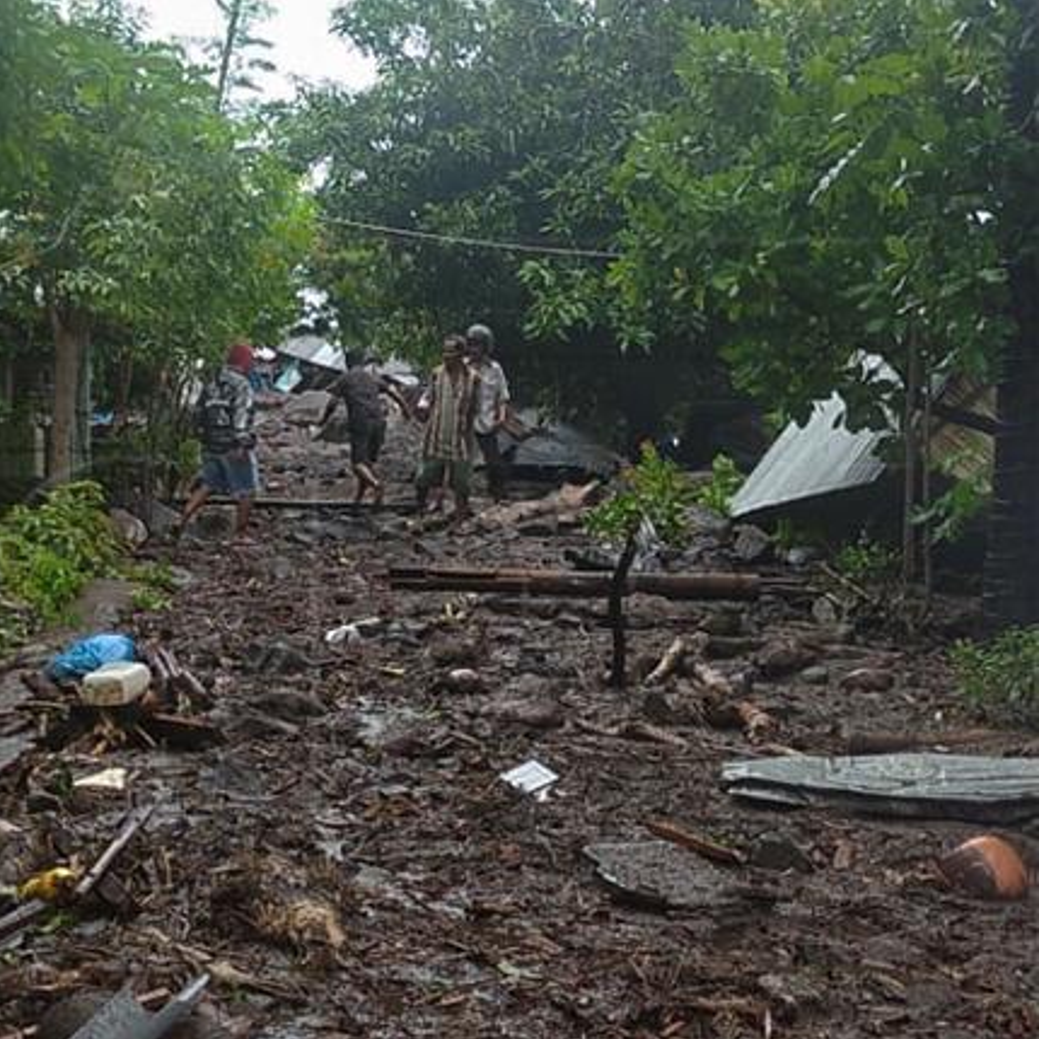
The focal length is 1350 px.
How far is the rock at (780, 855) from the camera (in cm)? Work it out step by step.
Endpoints: (747, 850), (812, 859)
True size ~ 19.4 cm
Apparent size = sqrt((812 - 747)**2 + (859 - 850)**2) = 66 px
Distance from the camera = focal length * true size / apparent size = 1350 * 19.4 / 66 = 396.8 cm
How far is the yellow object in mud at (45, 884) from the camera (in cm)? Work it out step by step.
Endpoints: (18, 895), (80, 876)
True size ~ 16.4 cm
Apparent size = sqrt((80 - 18)**2 + (895 - 876)**2) = 65 px
Distance from the camera = focal length * true size / apparent size = 1350 * 16.4 / 65 = 340.6 cm
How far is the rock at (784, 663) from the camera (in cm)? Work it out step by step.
Endpoints: (755, 672), (812, 648)
True size ~ 31.6 cm
Apparent size = sqrt((812 - 755)**2 + (672 - 648)**2) = 62 px
Distance from the camera = focal length * true size / apparent size = 1350 * 31.6 / 62 = 688.1 cm
